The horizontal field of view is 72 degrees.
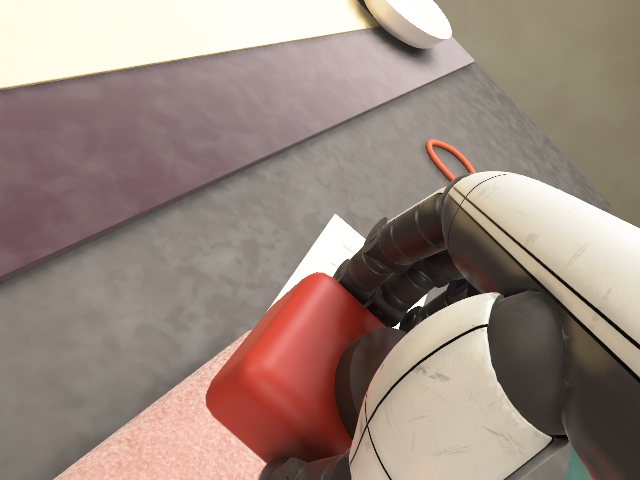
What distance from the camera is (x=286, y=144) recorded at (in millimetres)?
775

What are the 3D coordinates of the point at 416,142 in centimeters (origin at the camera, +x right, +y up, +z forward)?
(23.6, 23.9, 107.5)

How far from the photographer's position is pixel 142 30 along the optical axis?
723 millimetres

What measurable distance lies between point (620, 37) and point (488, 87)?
7.400 ft

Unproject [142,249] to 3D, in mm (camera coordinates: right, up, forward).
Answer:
(-220, -12, 546)

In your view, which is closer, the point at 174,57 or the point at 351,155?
the point at 174,57

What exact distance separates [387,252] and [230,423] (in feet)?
0.358

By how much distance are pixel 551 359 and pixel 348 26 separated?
48.30 inches

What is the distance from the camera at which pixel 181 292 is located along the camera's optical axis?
0.543 metres

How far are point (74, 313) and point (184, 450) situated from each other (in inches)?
8.61

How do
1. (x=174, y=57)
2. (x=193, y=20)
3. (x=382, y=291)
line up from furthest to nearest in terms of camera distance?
(x=193, y=20) > (x=174, y=57) > (x=382, y=291)

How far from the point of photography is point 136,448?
334 millimetres

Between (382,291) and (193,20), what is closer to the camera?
(382,291)

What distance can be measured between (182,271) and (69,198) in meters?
0.154

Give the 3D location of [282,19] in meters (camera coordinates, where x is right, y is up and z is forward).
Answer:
(-0.085, 0.499, 0.994)

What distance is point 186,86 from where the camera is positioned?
0.717 m

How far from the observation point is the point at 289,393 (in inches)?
7.15

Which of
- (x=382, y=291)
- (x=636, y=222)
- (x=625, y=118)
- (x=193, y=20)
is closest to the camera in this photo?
(x=382, y=291)

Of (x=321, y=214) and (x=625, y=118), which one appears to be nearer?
(x=321, y=214)

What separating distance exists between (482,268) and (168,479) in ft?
0.990

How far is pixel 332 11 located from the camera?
1.161 meters

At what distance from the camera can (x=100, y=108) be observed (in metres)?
0.602

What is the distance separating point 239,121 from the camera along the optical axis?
74.1cm
